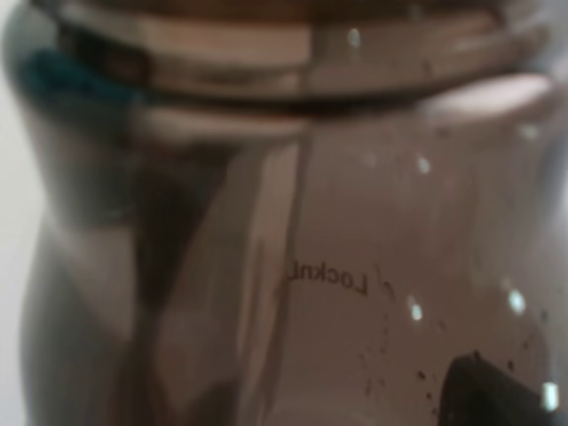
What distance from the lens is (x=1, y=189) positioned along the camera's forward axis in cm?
23.5
